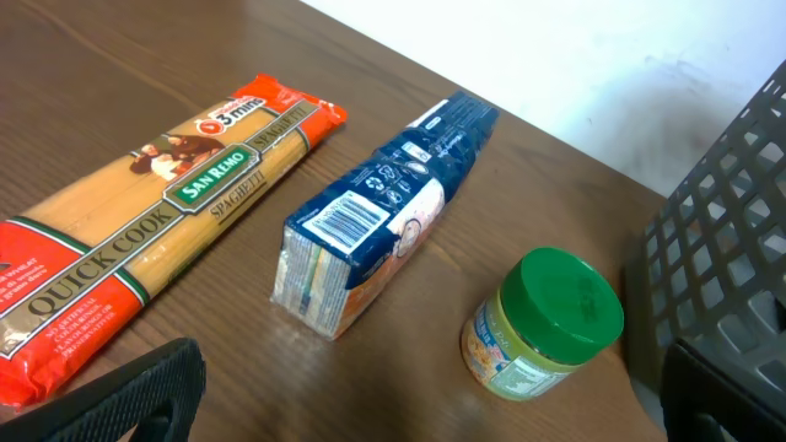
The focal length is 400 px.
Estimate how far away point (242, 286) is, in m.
0.257
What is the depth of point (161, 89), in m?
0.370
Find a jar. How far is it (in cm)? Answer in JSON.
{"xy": [545, 327], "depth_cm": 21.2}
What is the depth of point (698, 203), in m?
0.313
